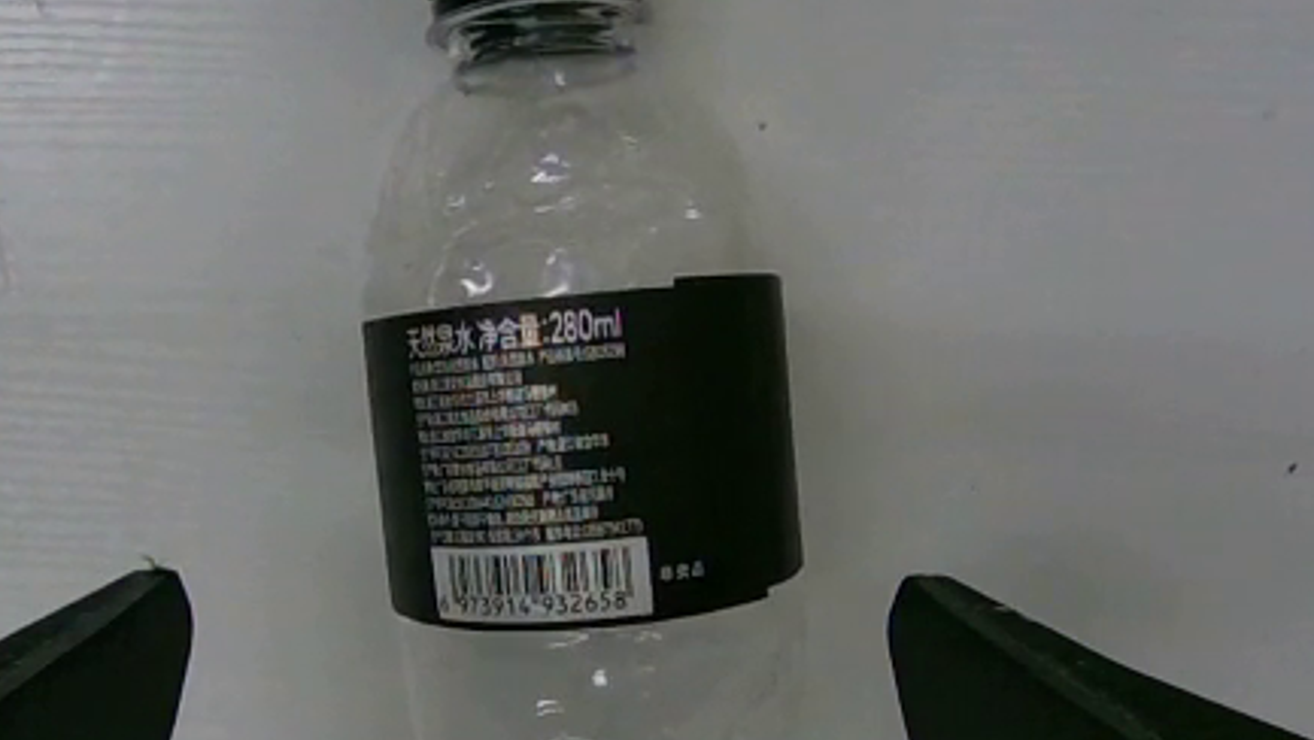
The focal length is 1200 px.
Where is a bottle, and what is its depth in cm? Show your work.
Pixel: (575, 335)
Edges: (367, 370), (782, 339)
Size in pixels = √((782 - 367)² + (370 - 339)²) = 416 px
True size ≈ 5.6 cm
Depth = focal length × true size / size in pixels = 1200 × 5.6 / 416 = 16.2 cm
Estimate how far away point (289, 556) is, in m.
0.211
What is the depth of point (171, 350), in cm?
20.4
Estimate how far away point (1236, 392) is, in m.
0.225
